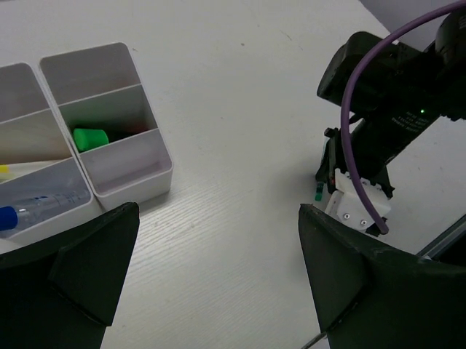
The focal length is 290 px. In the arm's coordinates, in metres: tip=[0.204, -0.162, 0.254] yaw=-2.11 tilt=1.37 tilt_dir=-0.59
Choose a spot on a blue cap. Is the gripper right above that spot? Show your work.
Blue cap: at (12, 219)
Where the gripper would land: (178, 277)
Error right in the image ~ -0.168 m
Error up in the image ~ 0.033 m
Image right, in the arm's axes = (cos(yaw), sin(yaw)) = (cos(-2.11), sin(-2.11)) = (-0.513, -0.858)
Image up, in the arm's axes = (-sin(yaw), cos(yaw)) = (0.858, -0.513)
Move = error right * image right + error up * image up = -0.168 * (-0.513, -0.858) + 0.033 * (0.858, -0.513) = (0.114, 0.127) m
New position = tip + move = (0.204, -0.162) + (0.114, 0.127) = (0.318, -0.035) m
Distance to move = sqrt(0.114**2 + 0.127**2) = 0.171 m
Lined up (within 0.02 m)? 0.171 >= 0.02, so no
